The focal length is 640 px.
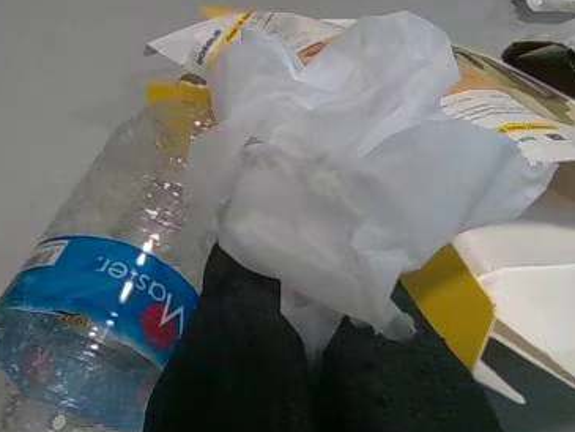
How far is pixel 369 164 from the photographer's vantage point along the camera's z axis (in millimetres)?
77

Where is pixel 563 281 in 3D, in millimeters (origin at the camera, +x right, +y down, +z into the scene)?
(58, 14, 141)

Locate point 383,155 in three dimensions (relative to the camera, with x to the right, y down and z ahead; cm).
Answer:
(1.1, -0.7, 7.7)

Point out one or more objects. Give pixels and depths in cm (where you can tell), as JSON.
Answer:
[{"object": "crumpled white tissue", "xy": [358, 172], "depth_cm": 7.7}, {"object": "clear plastic bottle", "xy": [68, 361]}]

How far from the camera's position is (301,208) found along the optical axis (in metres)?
0.077

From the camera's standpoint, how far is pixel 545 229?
15.4cm

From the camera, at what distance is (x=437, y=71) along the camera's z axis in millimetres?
98

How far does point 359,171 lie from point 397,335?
20mm

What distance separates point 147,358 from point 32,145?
0.179 meters

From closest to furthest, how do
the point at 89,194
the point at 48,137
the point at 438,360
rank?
1. the point at 438,360
2. the point at 89,194
3. the point at 48,137

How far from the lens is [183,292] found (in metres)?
0.154

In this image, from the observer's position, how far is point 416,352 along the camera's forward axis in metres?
0.068

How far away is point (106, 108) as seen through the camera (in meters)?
0.305

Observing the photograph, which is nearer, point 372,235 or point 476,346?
point 372,235

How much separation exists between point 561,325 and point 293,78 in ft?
0.252

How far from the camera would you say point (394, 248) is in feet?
0.244

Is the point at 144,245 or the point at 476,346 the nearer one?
the point at 476,346
